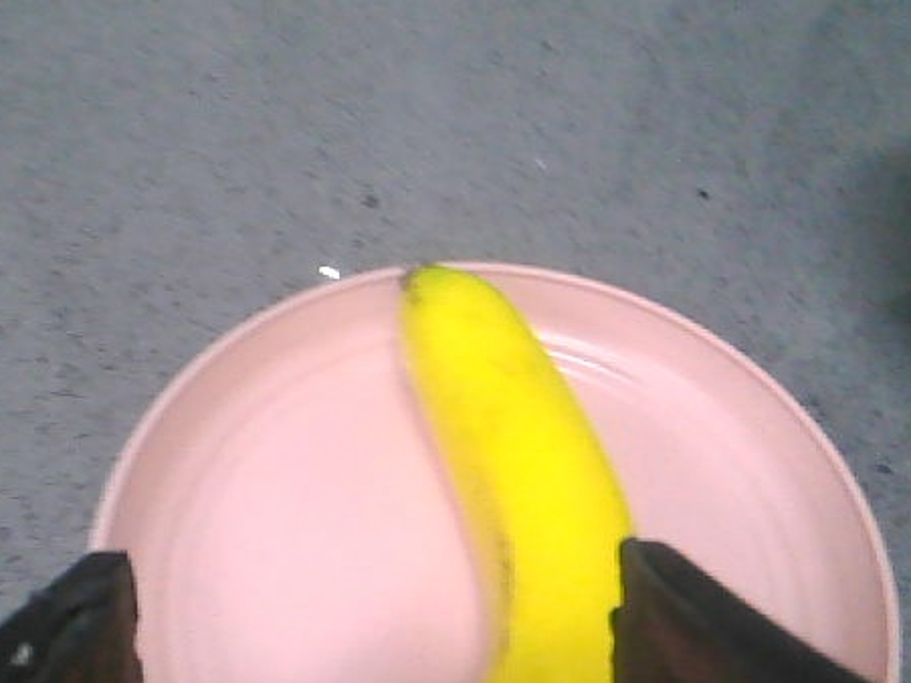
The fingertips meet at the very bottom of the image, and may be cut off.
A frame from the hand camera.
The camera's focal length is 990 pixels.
Teleop check — nudging the hand 200 millimeters forward, would it still be short of the bowl at pixel column 277, row 502?
Options: No | Yes
Answer: No
Hey, is the hand aimed at the bowl at pixel column 277, row 502 to within about 50 millimeters?
Options: No | Yes
Answer: No
